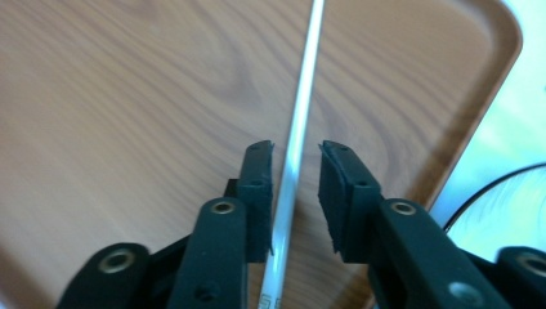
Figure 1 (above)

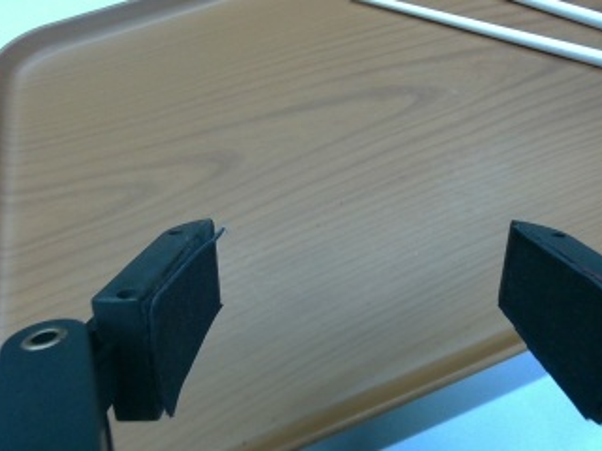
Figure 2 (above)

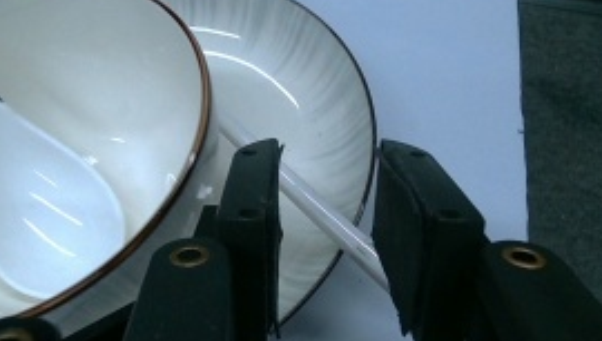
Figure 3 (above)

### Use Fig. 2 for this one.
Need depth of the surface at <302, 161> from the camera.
0.183m.

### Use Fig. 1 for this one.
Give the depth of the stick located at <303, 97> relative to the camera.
0.139m.

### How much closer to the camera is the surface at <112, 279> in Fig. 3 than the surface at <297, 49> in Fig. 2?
0.116m.

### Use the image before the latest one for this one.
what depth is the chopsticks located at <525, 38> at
0.202m.

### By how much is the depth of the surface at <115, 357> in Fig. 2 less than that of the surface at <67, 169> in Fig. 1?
0.051m.

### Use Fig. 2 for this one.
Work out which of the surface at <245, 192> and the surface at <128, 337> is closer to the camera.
The surface at <128, 337>.

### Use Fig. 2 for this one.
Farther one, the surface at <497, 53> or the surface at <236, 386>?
The surface at <497, 53>.

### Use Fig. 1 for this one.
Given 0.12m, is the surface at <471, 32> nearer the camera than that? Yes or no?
No.

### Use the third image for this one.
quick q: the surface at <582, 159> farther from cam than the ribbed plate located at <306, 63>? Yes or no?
Yes.

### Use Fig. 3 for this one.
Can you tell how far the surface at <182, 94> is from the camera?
0.157m.

